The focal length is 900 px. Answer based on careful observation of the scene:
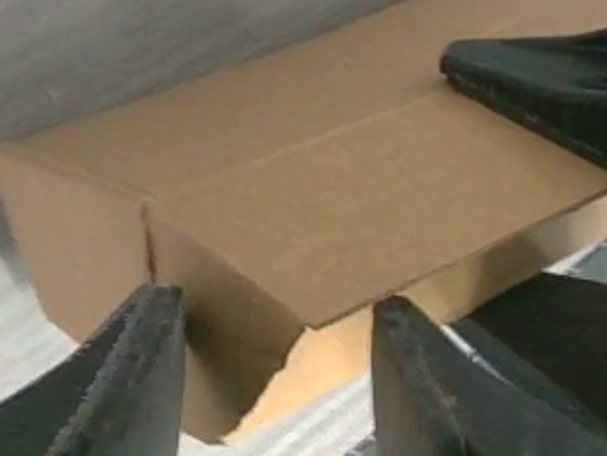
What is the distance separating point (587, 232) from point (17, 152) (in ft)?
0.473

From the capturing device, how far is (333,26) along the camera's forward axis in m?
0.289

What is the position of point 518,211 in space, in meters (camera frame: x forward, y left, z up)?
(0.155, -0.037, 0.003)

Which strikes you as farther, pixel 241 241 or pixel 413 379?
pixel 241 241

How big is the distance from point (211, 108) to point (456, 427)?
0.147 metres

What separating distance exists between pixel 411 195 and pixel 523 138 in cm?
3.1

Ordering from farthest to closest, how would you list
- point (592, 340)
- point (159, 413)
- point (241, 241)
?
point (592, 340) > point (241, 241) > point (159, 413)

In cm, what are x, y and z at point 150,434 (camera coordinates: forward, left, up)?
(11.3, 1.9, -2.6)

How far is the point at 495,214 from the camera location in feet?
0.509

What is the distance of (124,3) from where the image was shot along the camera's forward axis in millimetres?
243

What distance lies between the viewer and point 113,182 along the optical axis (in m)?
0.178

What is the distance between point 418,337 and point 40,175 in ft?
0.393

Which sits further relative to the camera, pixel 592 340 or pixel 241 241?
pixel 592 340

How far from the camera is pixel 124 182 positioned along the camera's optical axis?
177 mm

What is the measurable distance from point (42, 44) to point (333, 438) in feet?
0.652

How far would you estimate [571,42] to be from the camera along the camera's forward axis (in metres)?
0.194

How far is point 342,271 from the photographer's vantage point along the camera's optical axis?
0.142 metres

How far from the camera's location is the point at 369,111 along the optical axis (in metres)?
0.190

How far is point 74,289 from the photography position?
0.210 meters

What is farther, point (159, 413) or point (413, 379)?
point (159, 413)

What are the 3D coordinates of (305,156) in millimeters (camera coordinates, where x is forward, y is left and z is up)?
(174, 0, 14)

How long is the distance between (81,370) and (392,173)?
82mm

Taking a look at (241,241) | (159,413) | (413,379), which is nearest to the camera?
(413,379)
